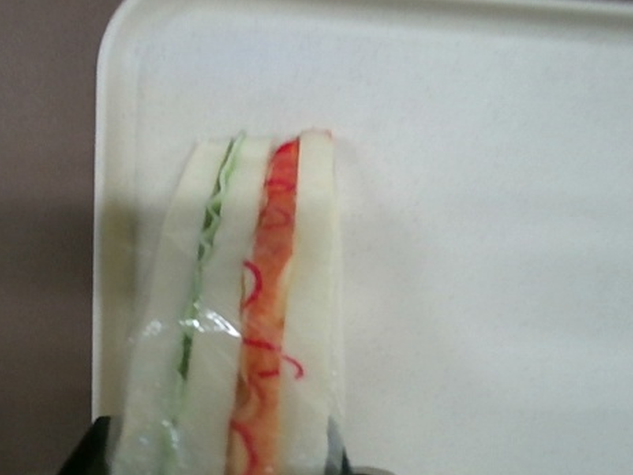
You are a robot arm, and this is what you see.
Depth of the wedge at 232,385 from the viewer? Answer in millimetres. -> In this image, the depth of the wedge at 232,385 is roughly 125 millimetres.
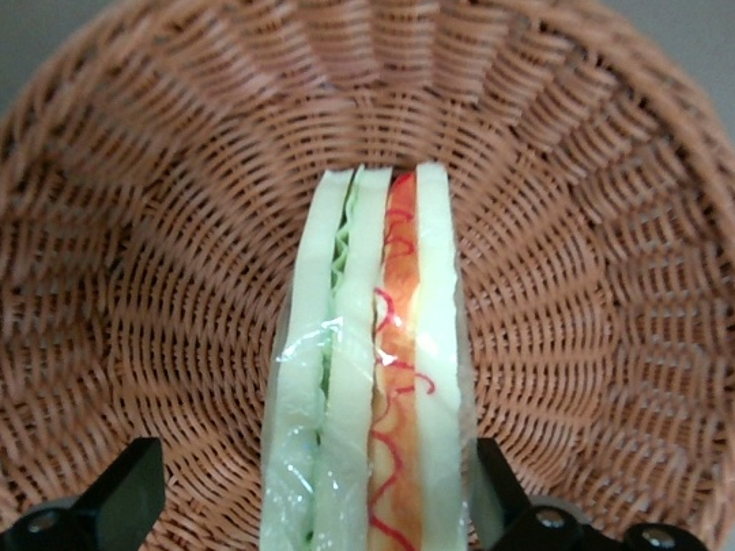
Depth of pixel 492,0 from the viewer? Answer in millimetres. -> In this image, the depth of pixel 492,0 is roughly 165 millimetres.
